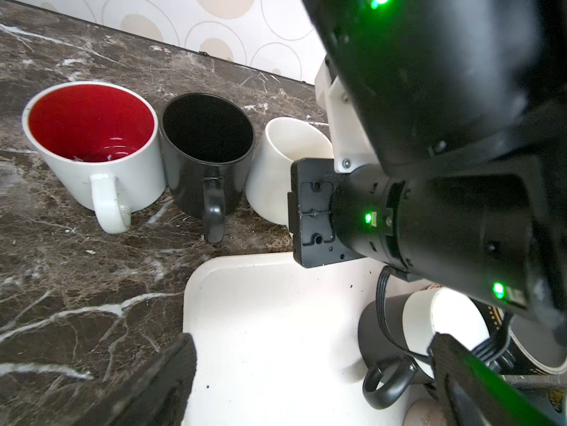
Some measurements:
In the frame, the tray at (271, 313) relative to the red-lined mug is on the right.
Toward the tray at (271, 313), the red-lined mug must move in the image in this vertical direction: down.
